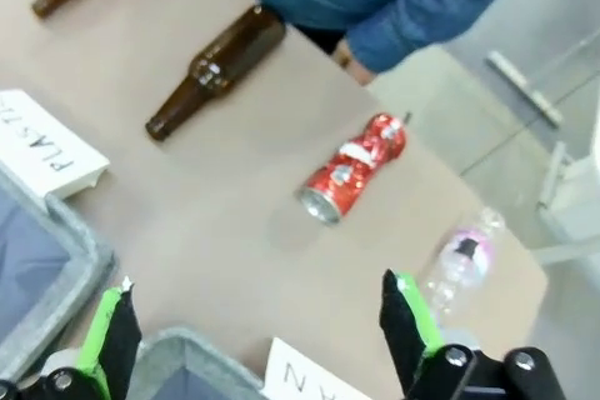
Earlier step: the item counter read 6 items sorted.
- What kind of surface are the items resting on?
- They are resting on a plain, light beige-brown tabletop.
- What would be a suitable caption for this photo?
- A gripper reaches over a table of recyclables beside labelled, fabric-lined bins.
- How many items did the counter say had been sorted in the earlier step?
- 6 items
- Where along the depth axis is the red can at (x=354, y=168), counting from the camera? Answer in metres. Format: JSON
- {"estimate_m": 0.449}
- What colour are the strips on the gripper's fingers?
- Bright green
